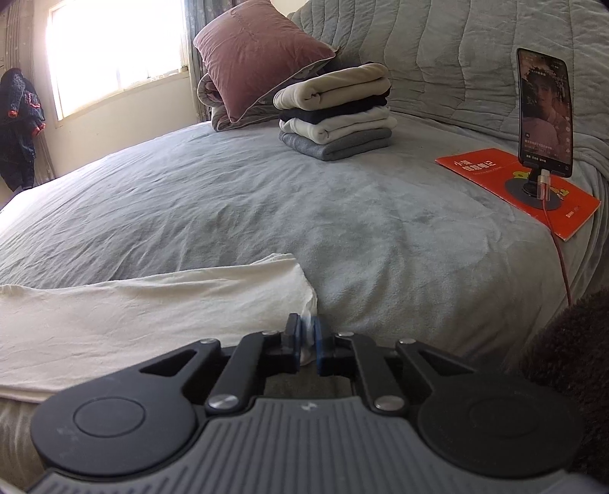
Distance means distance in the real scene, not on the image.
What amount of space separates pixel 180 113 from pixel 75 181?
67.07 inches

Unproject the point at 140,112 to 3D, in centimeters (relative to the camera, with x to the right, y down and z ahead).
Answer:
(-152.9, -128.6, 204.4)

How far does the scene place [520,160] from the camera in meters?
0.246

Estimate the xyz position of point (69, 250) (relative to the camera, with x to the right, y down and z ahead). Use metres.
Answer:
(-0.352, -0.002, 0.312)

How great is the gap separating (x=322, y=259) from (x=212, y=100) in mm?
1044

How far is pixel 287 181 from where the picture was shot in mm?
392

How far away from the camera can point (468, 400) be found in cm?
5.1

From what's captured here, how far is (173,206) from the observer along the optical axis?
1.241ft

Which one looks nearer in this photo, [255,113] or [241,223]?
[241,223]

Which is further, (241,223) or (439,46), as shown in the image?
(439,46)

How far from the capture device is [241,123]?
96.3 centimetres

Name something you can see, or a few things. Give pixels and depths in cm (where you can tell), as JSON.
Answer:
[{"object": "bed", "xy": [343, 228], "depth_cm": 25.4}, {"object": "red booklet", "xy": [495, 179], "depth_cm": 32.3}, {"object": "cream garment", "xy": [133, 315], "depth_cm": 18.5}, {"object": "pink pillow", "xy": [259, 53], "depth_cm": 74.6}, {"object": "phone", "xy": [544, 110]}]

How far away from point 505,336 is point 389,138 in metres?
0.477

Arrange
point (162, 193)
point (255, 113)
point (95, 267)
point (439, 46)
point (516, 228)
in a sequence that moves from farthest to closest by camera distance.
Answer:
point (255, 113) → point (439, 46) → point (162, 193) → point (95, 267) → point (516, 228)

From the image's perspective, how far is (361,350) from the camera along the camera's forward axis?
8.5 centimetres

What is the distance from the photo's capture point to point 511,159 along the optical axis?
0.363m

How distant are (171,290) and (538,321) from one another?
302 millimetres

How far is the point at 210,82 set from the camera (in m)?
0.923
